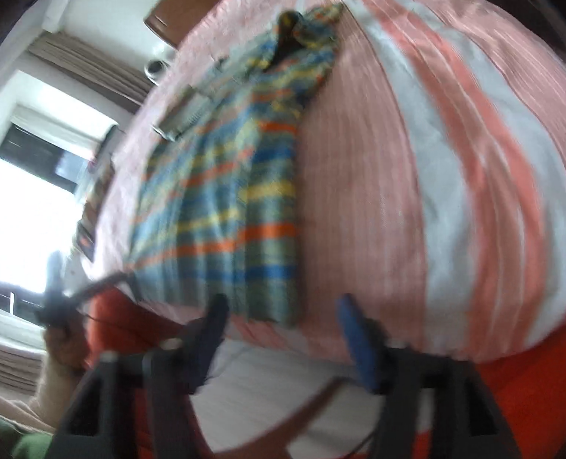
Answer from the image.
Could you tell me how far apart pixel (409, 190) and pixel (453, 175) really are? 0.031 m
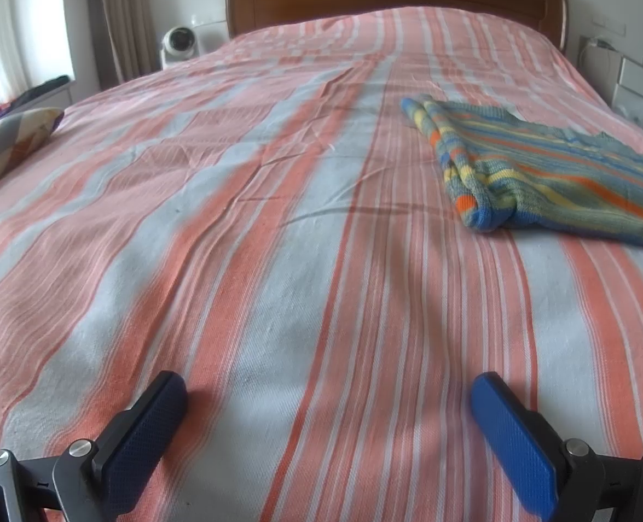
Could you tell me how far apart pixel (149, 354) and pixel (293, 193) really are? 0.106 m
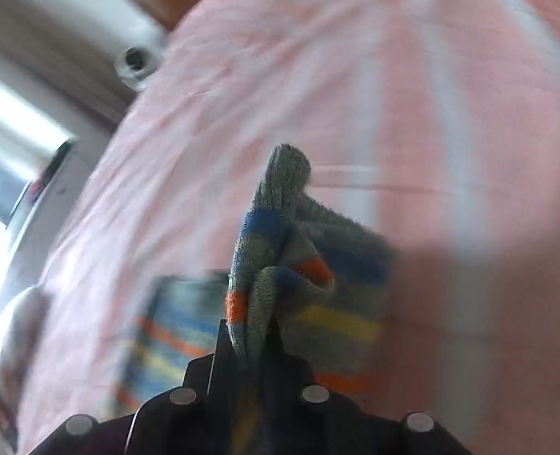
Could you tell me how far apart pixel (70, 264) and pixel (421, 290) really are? 0.787 m
